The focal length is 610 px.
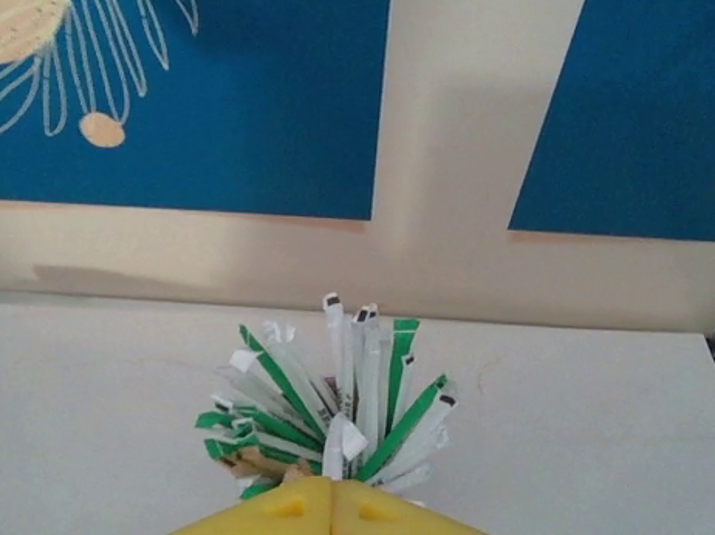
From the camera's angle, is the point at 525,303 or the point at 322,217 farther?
the point at 525,303

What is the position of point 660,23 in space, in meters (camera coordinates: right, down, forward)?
(0.199, -0.161, 0.415)

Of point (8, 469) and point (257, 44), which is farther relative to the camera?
point (8, 469)

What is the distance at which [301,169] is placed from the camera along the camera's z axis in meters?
0.522

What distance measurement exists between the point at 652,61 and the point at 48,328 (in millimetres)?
599

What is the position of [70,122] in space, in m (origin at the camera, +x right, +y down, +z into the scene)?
(-0.237, -0.119, 0.491)

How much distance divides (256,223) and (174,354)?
16.4 cm

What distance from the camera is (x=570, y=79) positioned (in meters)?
0.449

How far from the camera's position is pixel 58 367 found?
59.3cm

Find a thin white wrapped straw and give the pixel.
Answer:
(331,385)

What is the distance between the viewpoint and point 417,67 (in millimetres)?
446

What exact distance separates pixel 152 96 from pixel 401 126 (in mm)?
196

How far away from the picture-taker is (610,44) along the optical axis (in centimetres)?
42.8

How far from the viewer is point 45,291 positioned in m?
0.665

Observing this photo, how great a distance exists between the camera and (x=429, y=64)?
0.443 meters

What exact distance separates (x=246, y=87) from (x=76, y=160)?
17.7 cm

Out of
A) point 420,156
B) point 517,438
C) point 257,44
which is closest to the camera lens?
point 257,44

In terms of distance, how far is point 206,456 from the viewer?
0.542m
